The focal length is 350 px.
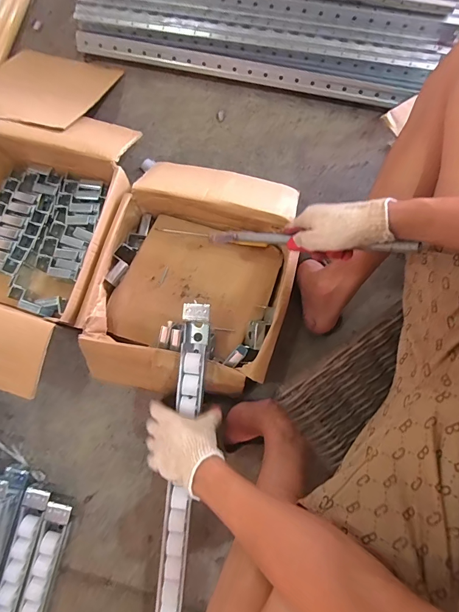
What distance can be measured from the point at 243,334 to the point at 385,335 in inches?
9.88

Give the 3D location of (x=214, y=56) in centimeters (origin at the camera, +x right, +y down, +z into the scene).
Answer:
(-3.5, -57.7, 82.1)

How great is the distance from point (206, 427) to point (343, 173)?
0.611 metres

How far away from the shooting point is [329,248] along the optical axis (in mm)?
464

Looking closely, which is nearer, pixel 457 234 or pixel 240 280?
pixel 457 234

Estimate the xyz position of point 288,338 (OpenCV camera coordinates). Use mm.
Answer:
(119, 66, 715)

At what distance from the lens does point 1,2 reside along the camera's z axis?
3.892 feet

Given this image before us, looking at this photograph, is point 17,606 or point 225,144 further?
point 225,144

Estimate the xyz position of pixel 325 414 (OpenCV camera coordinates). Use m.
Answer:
(0.137, 0.154, 0.506)

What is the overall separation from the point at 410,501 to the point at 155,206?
2.043 ft

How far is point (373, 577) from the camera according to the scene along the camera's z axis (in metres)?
0.309

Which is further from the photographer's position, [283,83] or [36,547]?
[283,83]

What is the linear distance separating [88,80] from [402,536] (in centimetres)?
106.7

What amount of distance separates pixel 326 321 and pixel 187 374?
0.267 m

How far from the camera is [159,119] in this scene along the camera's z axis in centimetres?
84.9

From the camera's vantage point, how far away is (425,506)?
1.208 ft

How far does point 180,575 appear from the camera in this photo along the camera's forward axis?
0.566 m

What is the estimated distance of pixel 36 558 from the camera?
0.628 meters

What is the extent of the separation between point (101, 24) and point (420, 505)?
3.645 feet

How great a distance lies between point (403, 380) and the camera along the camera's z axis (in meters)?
0.454

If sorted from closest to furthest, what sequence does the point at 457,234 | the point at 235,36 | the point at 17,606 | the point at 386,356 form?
the point at 457,234
the point at 386,356
the point at 17,606
the point at 235,36

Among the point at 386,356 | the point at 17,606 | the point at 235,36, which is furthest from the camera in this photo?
the point at 235,36

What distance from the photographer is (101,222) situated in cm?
65.7
